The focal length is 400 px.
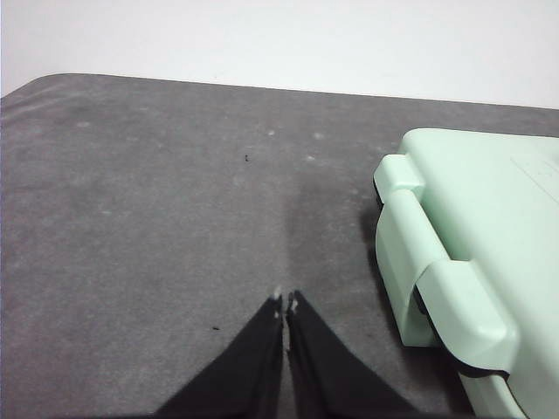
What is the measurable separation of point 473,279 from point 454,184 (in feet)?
0.267

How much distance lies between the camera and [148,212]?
13.74 inches

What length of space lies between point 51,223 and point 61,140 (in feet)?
0.538

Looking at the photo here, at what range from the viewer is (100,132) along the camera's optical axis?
18.80 inches

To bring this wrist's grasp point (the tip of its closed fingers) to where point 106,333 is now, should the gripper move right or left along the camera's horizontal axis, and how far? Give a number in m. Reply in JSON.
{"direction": "left", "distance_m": 0.110}

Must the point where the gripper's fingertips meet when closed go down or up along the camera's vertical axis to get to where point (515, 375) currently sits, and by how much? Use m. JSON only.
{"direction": "down", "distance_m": 0.041}

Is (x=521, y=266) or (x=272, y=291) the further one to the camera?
(x=272, y=291)

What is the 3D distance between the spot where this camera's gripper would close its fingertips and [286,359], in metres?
0.130

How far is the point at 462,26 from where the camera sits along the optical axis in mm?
640

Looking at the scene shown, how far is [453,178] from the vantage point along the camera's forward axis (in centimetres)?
26.2

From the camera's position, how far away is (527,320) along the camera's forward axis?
168 mm

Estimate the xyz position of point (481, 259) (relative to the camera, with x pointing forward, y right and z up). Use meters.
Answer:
(0.201, 0.099, -0.025)

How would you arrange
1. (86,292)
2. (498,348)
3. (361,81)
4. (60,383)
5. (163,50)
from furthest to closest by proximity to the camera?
(361,81) > (163,50) > (86,292) > (60,383) > (498,348)

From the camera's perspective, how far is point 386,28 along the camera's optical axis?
0.638 meters

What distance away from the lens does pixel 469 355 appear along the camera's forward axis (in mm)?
175

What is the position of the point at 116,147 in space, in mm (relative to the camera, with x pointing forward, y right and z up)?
(448, -190, 71)

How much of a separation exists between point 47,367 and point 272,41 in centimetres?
56.6

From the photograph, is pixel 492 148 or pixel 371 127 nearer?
pixel 492 148

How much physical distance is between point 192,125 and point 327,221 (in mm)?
256

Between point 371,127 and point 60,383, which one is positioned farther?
point 371,127

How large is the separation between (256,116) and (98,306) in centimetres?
37.2

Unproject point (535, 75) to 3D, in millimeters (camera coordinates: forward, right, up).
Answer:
(691, 433, 234)

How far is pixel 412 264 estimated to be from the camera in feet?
0.730

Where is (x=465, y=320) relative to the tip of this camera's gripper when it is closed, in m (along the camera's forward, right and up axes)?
(0.053, 0.078, -0.019)

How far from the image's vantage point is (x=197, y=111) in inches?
22.12

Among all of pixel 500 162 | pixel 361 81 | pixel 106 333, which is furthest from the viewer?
pixel 361 81

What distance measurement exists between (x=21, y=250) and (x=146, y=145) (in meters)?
0.196
